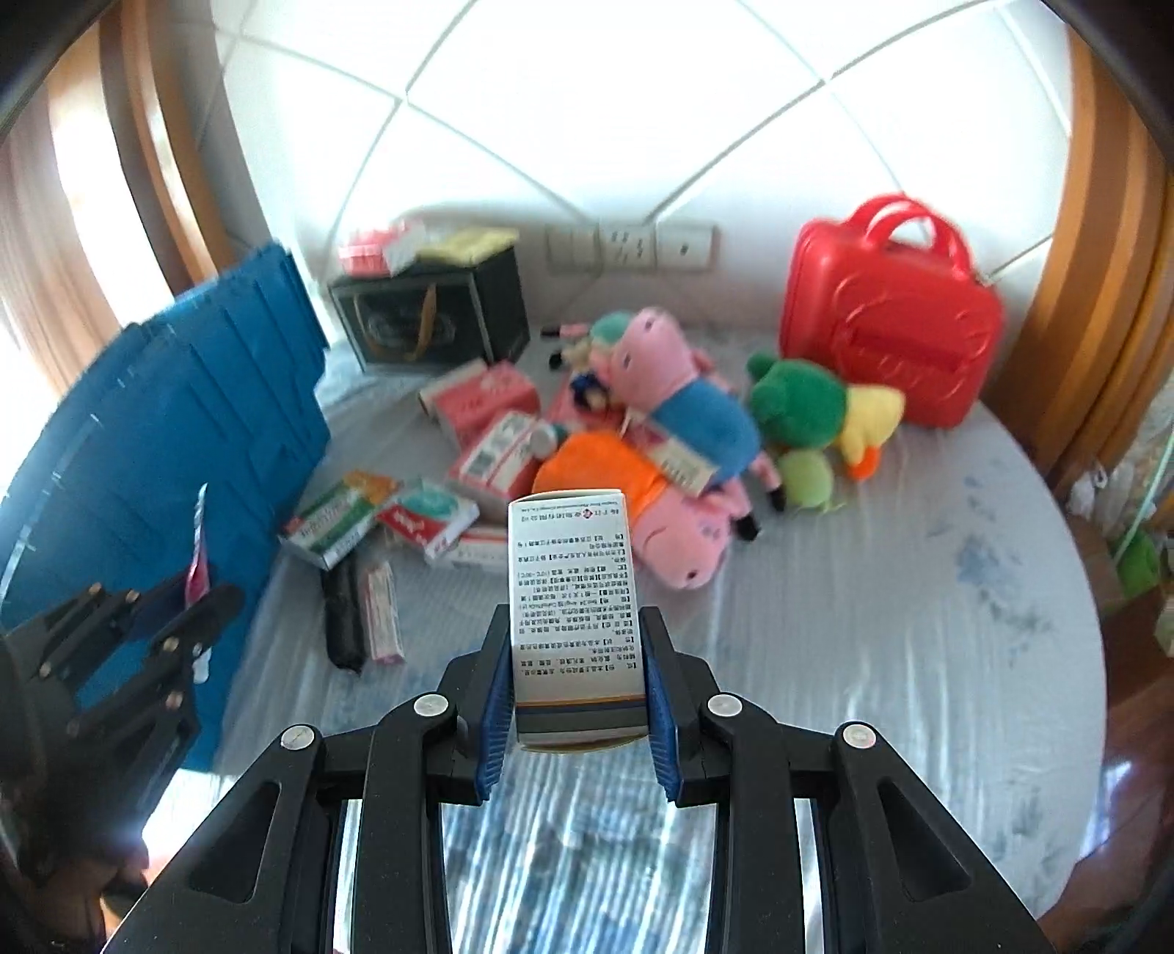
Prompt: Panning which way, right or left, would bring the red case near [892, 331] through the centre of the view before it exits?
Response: right

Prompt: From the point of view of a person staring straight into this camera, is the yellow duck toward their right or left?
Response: left

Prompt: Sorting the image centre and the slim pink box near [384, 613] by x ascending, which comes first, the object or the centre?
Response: the object

